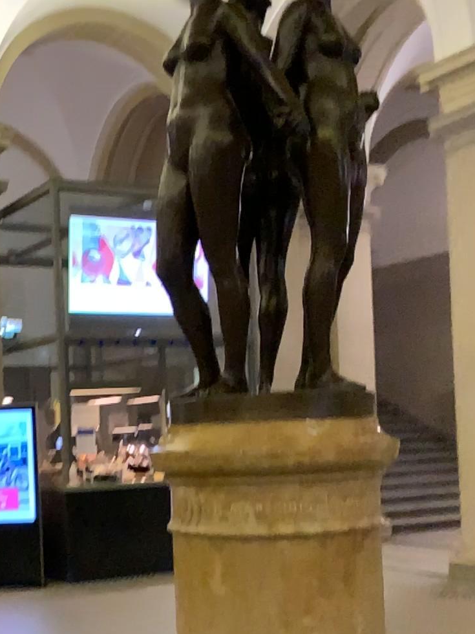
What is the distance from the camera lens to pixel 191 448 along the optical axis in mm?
2049

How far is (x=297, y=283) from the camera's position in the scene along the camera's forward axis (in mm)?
2180

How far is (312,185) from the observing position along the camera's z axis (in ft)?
7.09

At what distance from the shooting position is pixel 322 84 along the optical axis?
2209mm

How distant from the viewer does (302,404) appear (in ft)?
6.73

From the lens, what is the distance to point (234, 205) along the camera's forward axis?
211cm

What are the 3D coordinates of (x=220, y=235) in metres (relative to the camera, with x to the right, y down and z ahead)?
(-0.04, -0.17, 2.12)

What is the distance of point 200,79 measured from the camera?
2.25m

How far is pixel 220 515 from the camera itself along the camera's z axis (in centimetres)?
204

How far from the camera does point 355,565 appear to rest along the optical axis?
2.06 meters
